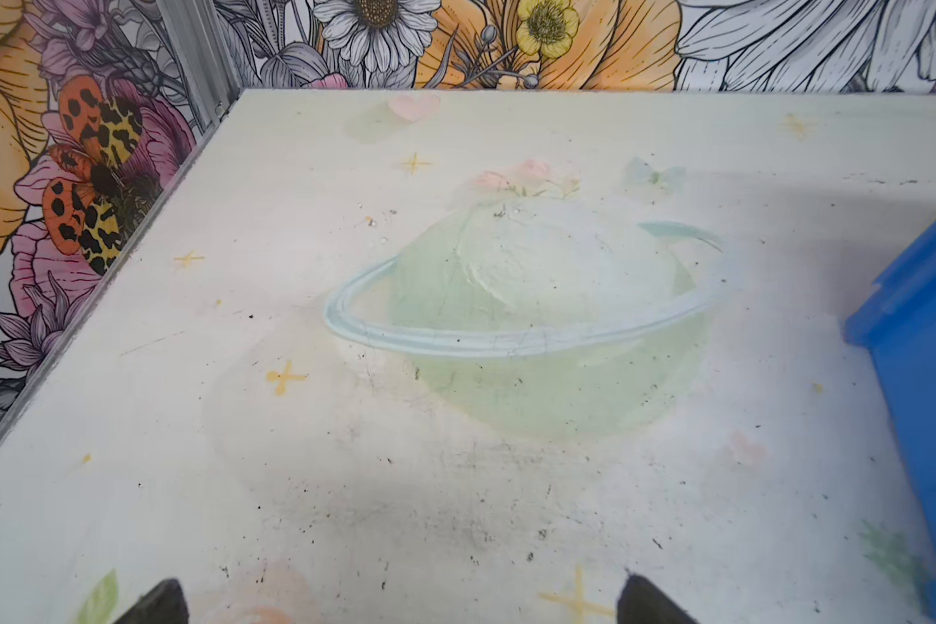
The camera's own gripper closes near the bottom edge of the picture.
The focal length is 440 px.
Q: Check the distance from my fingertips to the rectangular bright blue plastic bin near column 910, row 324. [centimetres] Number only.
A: 29.8
